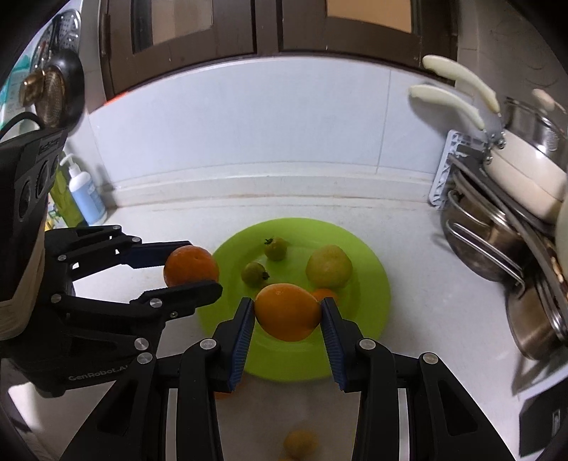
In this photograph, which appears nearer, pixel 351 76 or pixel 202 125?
pixel 351 76

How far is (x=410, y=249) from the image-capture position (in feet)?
0.964

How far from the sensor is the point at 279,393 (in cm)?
17.0

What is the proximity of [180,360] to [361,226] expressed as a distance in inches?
12.51

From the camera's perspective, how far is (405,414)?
0.139 metres

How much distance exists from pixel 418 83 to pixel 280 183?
0.307m

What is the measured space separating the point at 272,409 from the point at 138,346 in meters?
0.147

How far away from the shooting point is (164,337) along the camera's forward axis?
0.208m

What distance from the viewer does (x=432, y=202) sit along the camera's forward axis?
0.355 meters

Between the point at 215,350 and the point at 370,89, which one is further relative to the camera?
the point at 370,89

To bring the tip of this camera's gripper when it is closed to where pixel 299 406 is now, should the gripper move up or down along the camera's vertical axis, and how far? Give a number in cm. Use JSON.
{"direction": "down", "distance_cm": 11.3}

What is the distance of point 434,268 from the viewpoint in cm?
26.5

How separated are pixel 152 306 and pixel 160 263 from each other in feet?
0.193

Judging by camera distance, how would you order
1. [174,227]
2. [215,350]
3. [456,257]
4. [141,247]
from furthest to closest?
[174,227] → [456,257] → [141,247] → [215,350]

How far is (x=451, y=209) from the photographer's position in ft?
0.920

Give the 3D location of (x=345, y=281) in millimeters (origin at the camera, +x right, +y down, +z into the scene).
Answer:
(61, 40, 224)

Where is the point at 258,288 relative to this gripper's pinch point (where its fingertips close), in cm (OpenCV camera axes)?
(-3.5, 1.6, 12.1)

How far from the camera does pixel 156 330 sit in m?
0.089

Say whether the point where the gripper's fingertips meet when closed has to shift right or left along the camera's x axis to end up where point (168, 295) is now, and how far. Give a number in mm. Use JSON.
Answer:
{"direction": "left", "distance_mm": 67}

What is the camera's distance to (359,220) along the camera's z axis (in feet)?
1.121

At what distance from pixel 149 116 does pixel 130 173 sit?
0.477 ft

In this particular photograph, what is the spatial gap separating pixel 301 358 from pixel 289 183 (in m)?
0.288

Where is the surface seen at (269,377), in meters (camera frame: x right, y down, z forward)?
(-0.016, 0.117, 0.166)

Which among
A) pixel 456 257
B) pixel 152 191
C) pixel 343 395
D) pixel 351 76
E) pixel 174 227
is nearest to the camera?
pixel 343 395

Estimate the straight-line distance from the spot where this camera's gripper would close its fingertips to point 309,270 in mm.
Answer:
109

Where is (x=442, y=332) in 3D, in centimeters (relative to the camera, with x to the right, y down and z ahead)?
(18.5, 10.6, 19.7)
